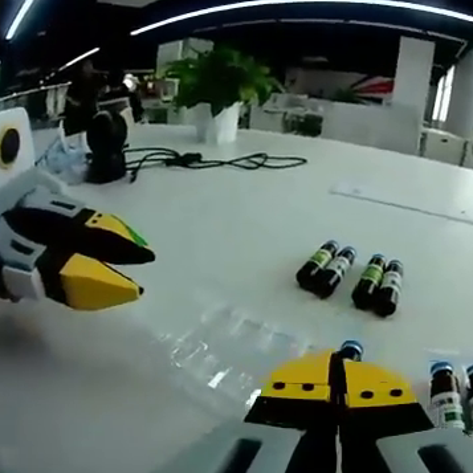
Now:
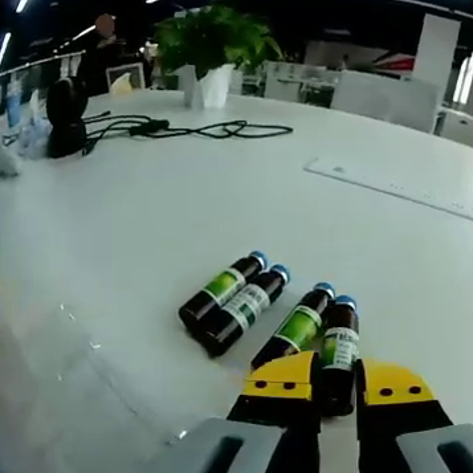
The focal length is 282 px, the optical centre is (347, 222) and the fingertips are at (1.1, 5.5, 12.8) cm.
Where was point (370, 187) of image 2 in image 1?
[385, 203]
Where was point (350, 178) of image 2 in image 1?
[367, 196]
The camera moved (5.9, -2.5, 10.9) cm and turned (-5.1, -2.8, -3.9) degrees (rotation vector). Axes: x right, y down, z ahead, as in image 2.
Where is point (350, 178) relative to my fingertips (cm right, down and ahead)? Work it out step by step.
Same point in image 1: (367, 196)
Lens distortion: small
Without the rotation = (367, 196) rotated by (5.1, 2.8, 3.9) degrees = (384, 172)
Disparity in x = 384 - 350 = 34 px
Pixels from centre = 384 - 347 = 37 px
Depth = (focal length * move right - pixels from centre * move ahead) / disparity = (282 * 5.9 - 37 * 10.9) / 34 = (1663.8 - 403.3) / 34 = 1260.5 / 34 = 37.1 cm
Right of the camera = (x - centre x) * depth / focal length = (350 - 347) * 37.1 / 282 = 0.4 cm
Down from the camera = (y - centre y) * depth / focal length = (178 - 222) * 37.1 / 282 = -5.8 cm
Offset = (right, down, depth) - fingertips = (0.4, -5.8, 37.1) - (1.1, 5.5, 12.8) = (-0.7, -11.3, 24.3) cm
Between the fingers? no
